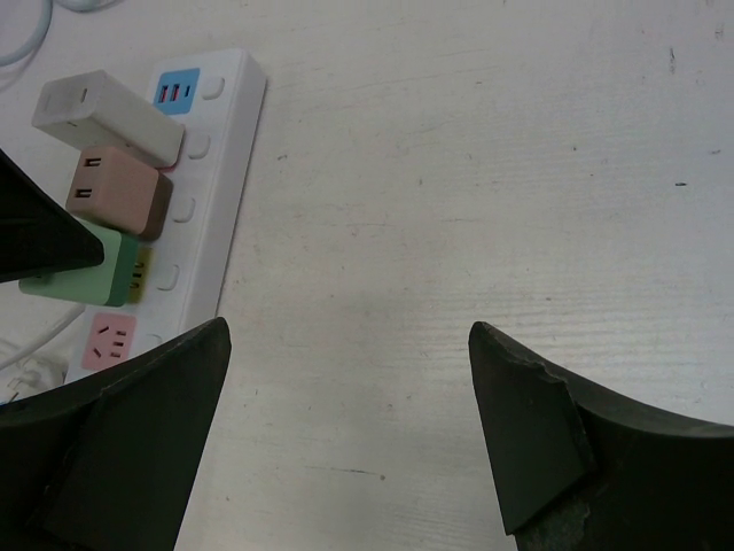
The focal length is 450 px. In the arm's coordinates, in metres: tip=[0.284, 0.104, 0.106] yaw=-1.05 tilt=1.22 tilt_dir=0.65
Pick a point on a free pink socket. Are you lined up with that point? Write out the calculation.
Free pink socket: pixel (112, 330)
Going straight down, the gripper lands at: (414, 366)
Offset right in the image ≈ -0.172 m
Offset up in the image ≈ 0.023 m
Image right, in the arm's axes = (cos(yaw), sin(yaw)) = (cos(-1.05), sin(-1.05)) = (0.498, -0.867)
Image up, in the arm's axes = (-sin(yaw), cos(yaw)) = (0.867, 0.498)
Move = offset right · image right + offset up · image up = -0.172 · (0.498, -0.867) + 0.023 · (0.867, 0.498) = (-0.066, 0.161) m
New position = tip + move = (0.284, 0.104) + (-0.066, 0.161) = (0.218, 0.265) m
Length of the move = √((-0.066)² + 0.161²) = 0.174 m
Lined up (within 0.02 m)? 0.174 ≥ 0.02, so no
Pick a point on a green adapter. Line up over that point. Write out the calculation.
Green adapter: pixel (103, 286)
Going straight down, the gripper lands at: (414, 366)
Offset right in the image ≈ -0.147 m
Offset up in the image ≈ 0.037 m
Image right, in the arm's axes = (cos(yaw), sin(yaw)) = (cos(-1.05), sin(-1.05)) = (0.498, -0.867)
Image up, in the arm's axes = (-sin(yaw), cos(yaw)) = (0.867, 0.498)
Move = offset right · image right + offset up · image up = -0.147 · (0.498, -0.867) + 0.037 · (0.867, 0.498) = (-0.041, 0.146) m
New position = tip + move = (0.284, 0.104) + (-0.041, 0.146) = (0.243, 0.250) m
Length of the move = √((-0.041)² + 0.146²) = 0.152 m
Already lined up (within 0.02 m)? 0.152 ≥ 0.02, so no
